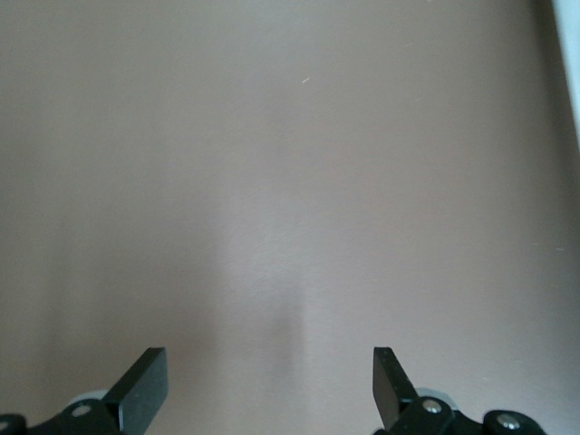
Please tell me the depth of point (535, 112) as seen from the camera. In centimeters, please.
33.3

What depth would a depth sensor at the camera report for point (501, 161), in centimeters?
31.5

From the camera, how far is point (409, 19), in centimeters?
32.5

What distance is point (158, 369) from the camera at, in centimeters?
14.2

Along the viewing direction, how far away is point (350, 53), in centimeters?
30.5

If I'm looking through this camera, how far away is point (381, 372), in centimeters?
13.1

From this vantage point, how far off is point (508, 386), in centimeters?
27.6

